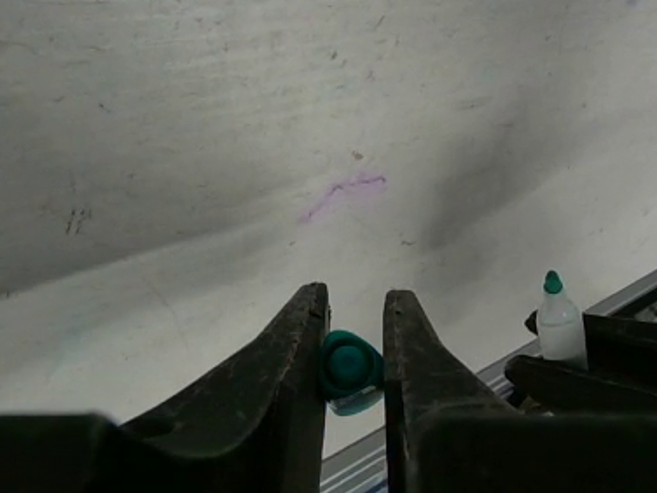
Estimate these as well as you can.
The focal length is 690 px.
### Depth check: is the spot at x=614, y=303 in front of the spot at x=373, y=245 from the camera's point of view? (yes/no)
No

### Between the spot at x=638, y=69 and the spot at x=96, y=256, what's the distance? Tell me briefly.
Best guess: 7.2 in.

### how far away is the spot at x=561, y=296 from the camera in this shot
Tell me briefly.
8.3 in, roughly.

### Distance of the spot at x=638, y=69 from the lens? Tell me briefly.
Roughly 8.8 in from the viewpoint.

